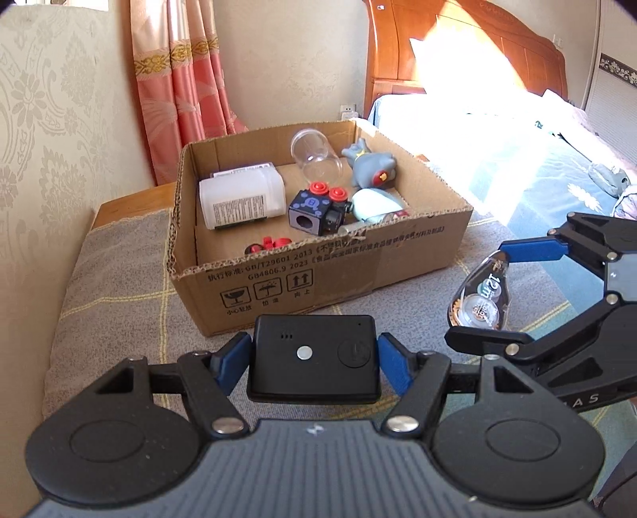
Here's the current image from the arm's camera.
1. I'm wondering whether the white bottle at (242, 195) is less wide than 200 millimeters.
yes
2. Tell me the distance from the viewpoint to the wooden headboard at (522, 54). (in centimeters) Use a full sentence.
From the viewpoint of this photo, the wooden headboard at (522, 54) is 112.9 centimeters away.
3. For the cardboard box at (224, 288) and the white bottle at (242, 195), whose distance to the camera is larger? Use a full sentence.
Of the cardboard box at (224, 288) and the white bottle at (242, 195), the more remote from the camera is the white bottle.
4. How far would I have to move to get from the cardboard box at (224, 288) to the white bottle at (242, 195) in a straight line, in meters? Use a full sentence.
The estimated distance from the white bottle at (242, 195) to the cardboard box at (224, 288) is 0.113 meters.
